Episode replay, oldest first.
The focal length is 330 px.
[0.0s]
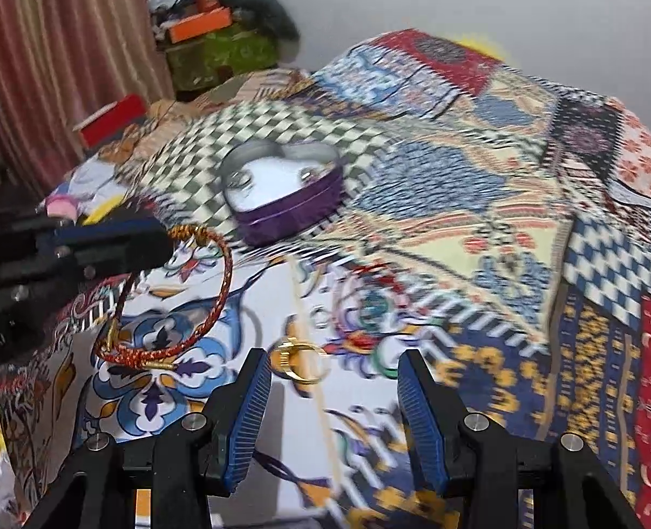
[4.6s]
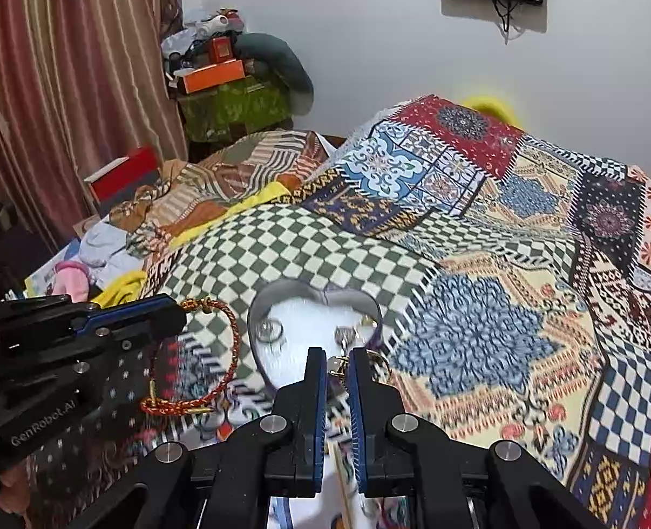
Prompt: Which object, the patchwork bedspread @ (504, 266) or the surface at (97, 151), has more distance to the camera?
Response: The surface at (97, 151)

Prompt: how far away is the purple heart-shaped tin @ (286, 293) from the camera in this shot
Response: Around 27.0 cm

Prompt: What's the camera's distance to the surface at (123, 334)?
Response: Around 13.2 cm

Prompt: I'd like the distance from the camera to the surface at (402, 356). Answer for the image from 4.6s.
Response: Around 24.2 cm

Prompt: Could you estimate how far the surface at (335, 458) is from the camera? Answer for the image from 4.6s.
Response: Around 16.5 cm

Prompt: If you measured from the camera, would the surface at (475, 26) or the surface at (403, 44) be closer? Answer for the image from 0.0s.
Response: The surface at (403, 44)

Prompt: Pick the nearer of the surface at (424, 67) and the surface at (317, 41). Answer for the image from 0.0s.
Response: The surface at (424, 67)

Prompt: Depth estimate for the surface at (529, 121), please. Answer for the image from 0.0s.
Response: Around 48.2 cm

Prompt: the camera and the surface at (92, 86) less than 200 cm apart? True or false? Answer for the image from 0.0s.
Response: True

